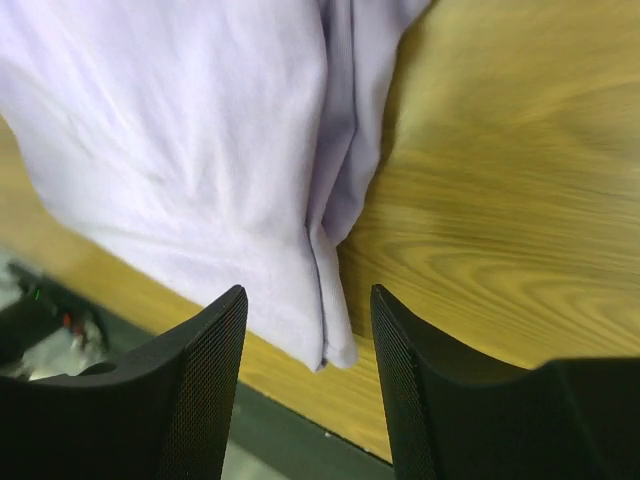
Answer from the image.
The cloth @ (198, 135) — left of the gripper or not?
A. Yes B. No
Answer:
A
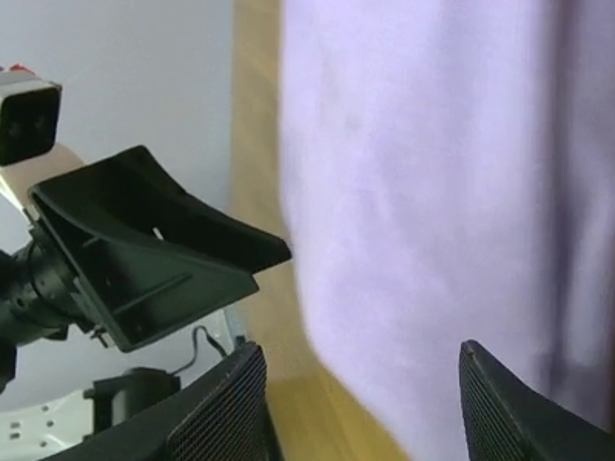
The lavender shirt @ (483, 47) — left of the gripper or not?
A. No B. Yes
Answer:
A
